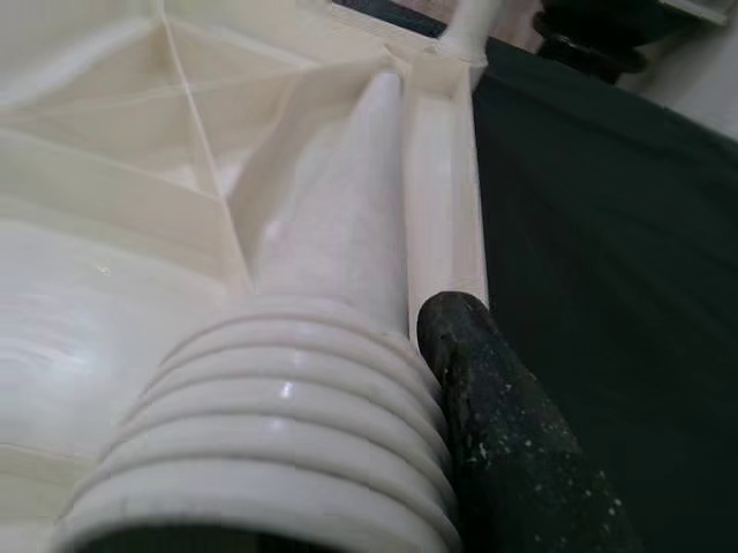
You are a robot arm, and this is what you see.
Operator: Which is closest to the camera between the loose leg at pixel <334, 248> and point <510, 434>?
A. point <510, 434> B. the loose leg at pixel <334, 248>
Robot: A
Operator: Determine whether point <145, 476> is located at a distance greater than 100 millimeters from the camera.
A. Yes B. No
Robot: B
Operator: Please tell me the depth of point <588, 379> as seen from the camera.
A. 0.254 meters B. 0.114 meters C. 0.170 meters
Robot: A
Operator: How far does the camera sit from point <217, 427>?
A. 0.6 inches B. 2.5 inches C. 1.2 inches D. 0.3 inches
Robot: B
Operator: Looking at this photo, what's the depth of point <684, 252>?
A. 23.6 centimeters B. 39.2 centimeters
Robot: B
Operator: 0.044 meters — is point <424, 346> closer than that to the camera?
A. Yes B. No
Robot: B
